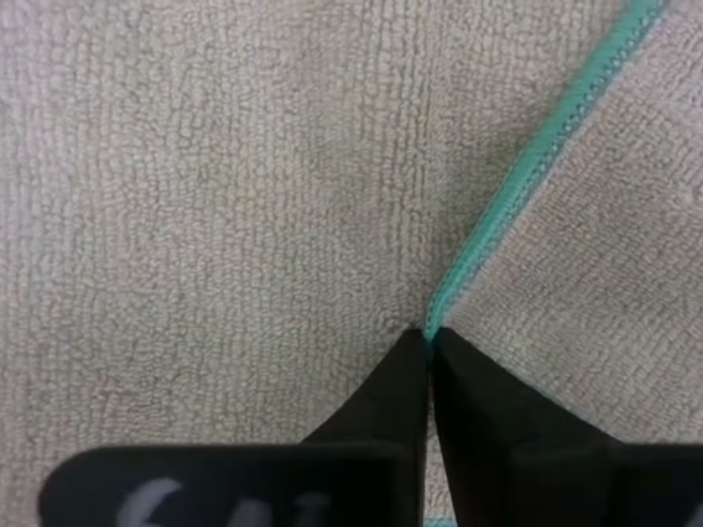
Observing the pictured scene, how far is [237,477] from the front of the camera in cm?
3.6

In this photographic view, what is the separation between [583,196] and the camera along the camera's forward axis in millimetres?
105

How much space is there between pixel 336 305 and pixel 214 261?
28 mm

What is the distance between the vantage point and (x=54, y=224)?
99 mm

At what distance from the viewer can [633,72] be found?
101 mm

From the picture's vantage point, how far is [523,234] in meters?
0.106

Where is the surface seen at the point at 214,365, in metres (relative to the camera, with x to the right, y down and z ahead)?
(-0.029, 0.022, 0.105)

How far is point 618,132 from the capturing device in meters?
0.103

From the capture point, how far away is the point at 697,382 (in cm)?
11.1

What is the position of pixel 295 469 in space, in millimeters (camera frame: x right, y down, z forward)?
(-4, 15, 35)

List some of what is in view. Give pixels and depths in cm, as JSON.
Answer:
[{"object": "teal hem", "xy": [539, 163], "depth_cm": 10.4}]

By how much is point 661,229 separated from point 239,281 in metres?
0.097

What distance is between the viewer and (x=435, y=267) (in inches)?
4.29

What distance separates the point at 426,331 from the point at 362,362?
0.66 inches

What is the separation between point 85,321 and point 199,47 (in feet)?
0.202
